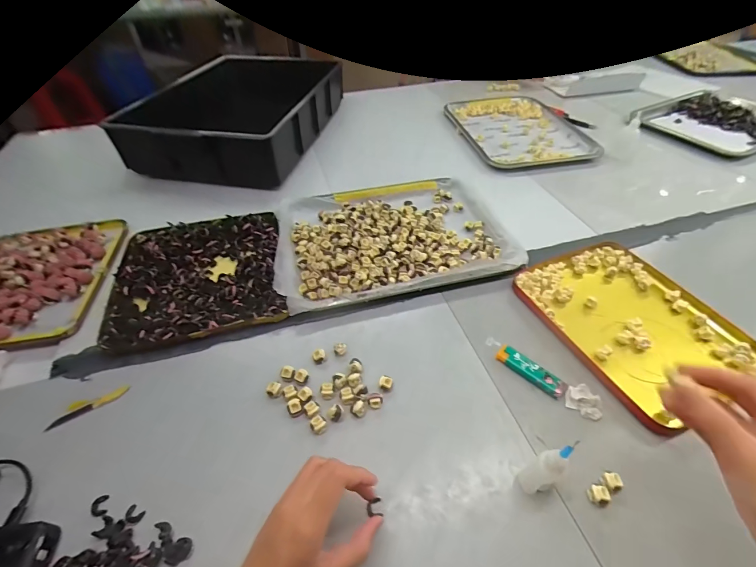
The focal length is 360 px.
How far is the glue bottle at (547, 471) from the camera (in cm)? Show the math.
Edge pixels: (522, 489), (578, 441)
True size ≈ 6.5 cm
Size in the image = √((578 − 522)² + (489 − 441)²) = 74 px
Depth = focal length × true size ÷ size in the image = 360 × 6.5 ÷ 74 = 31.6 cm
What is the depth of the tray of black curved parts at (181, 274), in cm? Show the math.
Edge pixels: (97, 339), (287, 302)
True size ≈ 28.0 cm
Size in the image = √((287 − 97)² + (339 − 302)²) = 194 px
Depth = focal length × true size ÷ size in the image = 360 × 28.0 ÷ 194 = 52.0 cm
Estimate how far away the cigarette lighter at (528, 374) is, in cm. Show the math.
Edge pixels: (498, 350), (564, 394)
True size ≈ 9.2 cm
Size in the image = √((564 − 498)² + (394 − 350)²) = 79 px
Depth = focal length × true size ÷ size in the image = 360 × 9.2 ÷ 79 = 41.9 cm
